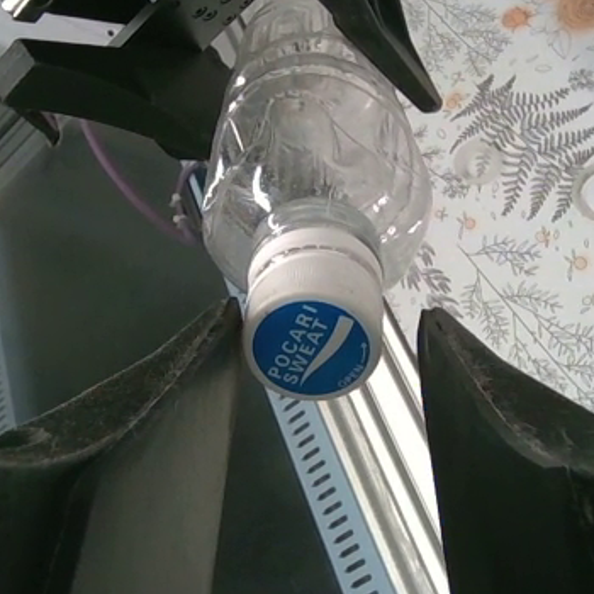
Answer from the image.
Input: How far does the bottle @ (319,182) sit from the gripper fingertips (m)?
Output: 0.032 m
Input: The gripper tips — how far from the white cap @ (311,335) (m)?
Output: 0.018 m
